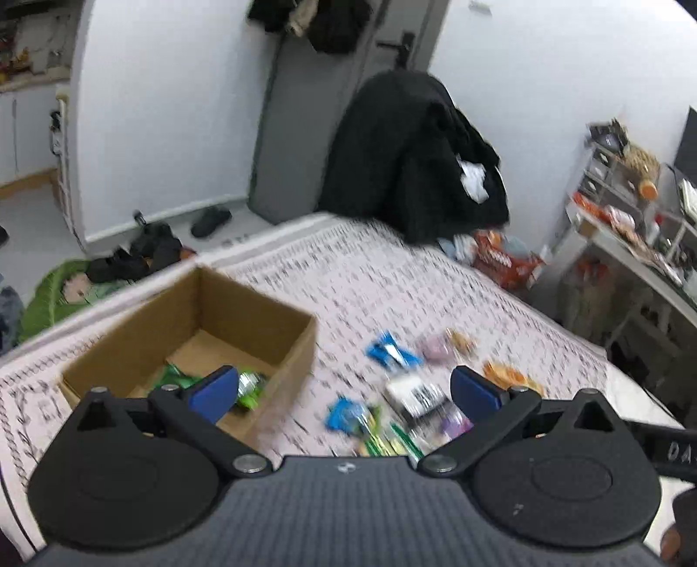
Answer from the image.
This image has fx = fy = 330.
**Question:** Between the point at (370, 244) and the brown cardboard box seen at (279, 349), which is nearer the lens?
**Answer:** brown cardboard box seen at (279, 349)

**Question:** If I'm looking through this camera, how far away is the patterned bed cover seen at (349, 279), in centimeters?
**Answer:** 54.6

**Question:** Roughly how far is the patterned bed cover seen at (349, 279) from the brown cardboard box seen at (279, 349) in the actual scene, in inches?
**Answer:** 8.9

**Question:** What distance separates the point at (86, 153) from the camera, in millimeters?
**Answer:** 850

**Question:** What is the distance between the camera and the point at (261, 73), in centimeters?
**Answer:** 129.2

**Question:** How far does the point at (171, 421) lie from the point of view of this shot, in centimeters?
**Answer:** 7.3

